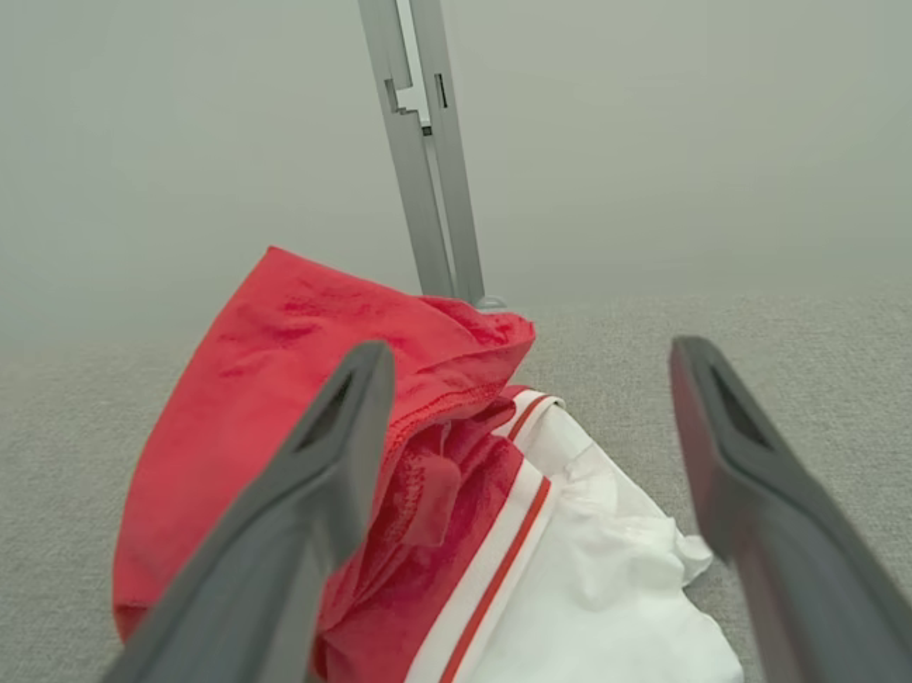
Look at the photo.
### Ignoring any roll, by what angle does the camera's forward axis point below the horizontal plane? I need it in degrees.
about 28 deg

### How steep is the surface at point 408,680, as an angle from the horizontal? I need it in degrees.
about 41 deg

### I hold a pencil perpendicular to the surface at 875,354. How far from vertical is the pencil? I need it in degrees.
about 0 deg

